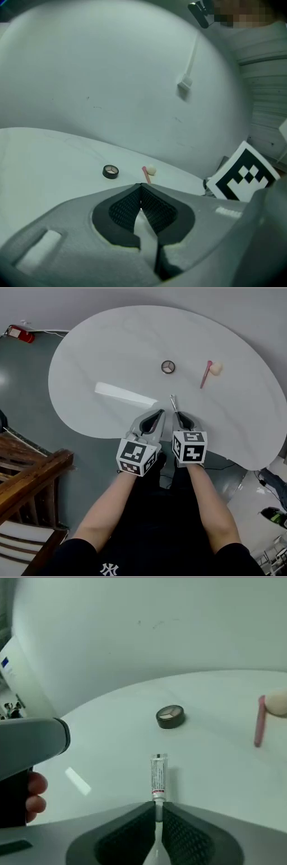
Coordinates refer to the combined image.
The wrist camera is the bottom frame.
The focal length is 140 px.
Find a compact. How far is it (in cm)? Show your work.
Location: (169, 717)
Opposite edges: (157, 721), (183, 712)
Span in pixels = √((183 − 157)² + (721 − 712)²) = 28 px
Physical span ≈ 4.6 cm
Depth = focal length × physical span / span in pixels = 140 × 4.6 / 28 = 23.0 cm
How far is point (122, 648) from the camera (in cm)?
55.1
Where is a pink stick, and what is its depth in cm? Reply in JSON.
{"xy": [261, 721], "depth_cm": 18.0}
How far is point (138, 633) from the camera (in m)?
0.466
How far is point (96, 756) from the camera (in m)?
0.233
